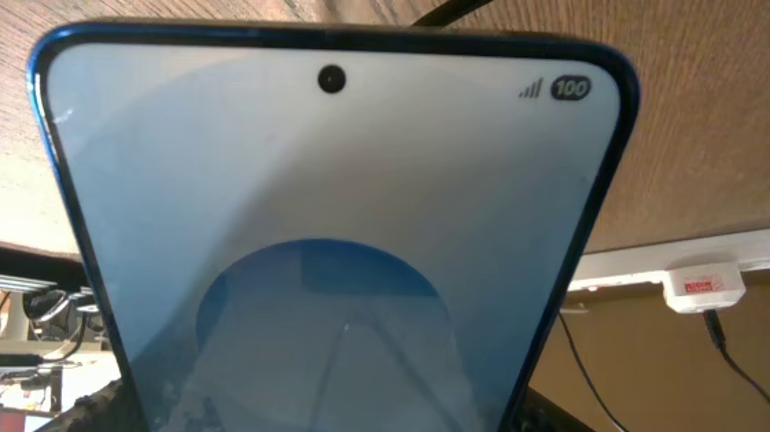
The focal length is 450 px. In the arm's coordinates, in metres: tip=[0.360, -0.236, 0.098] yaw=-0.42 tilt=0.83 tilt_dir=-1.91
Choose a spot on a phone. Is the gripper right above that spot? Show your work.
Phone: pixel (335, 183)
Going straight down, the gripper lands at: (326, 405)
Offset right in the picture ≈ 0.003 m
Offset up in the picture ≈ 0.044 m
Picture right, in the arm's axes = (cos(yaw), sin(yaw)) = (cos(-0.42), sin(-0.42)) = (0.913, -0.408)
Picture up, in the arm's axes = (-sin(yaw), cos(yaw)) = (0.408, 0.913)
Move = offset right × picture right + offset up × picture up = 0.003 × (0.913, -0.408) + 0.044 × (0.408, 0.913) = (0.021, 0.039) m
Target = tip + move = (0.360, -0.236) + (0.021, 0.039) = (0.381, -0.197) m
Length of the move = √(0.021² + 0.039²) = 0.044 m
Lined up (within 0.02 m)? 0.044 ≥ 0.02, so no
